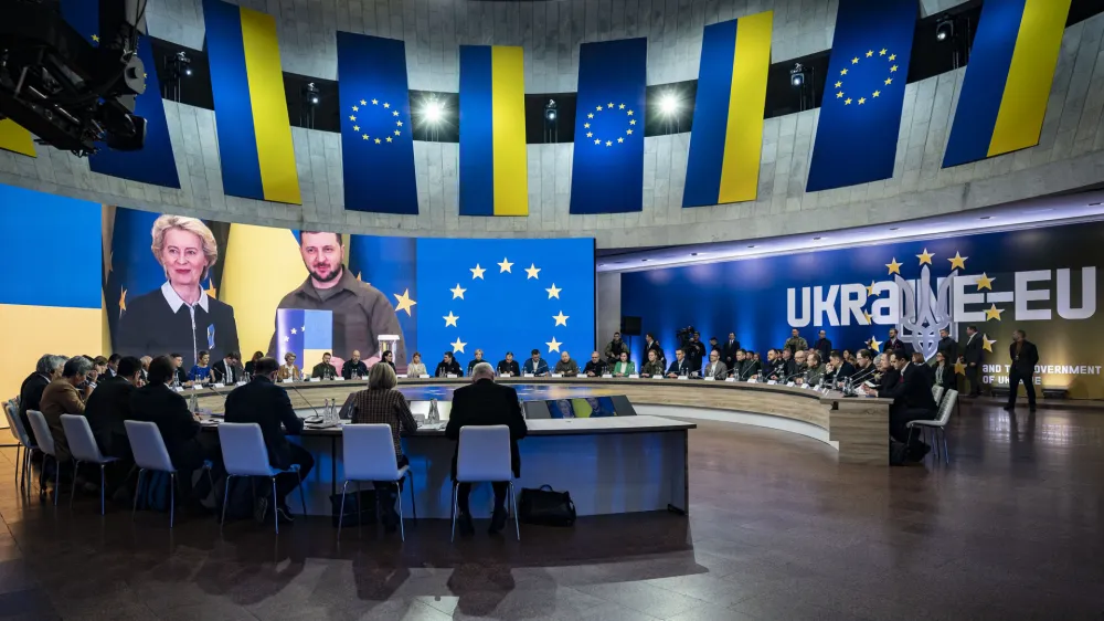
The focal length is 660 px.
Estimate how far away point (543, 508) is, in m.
4.469
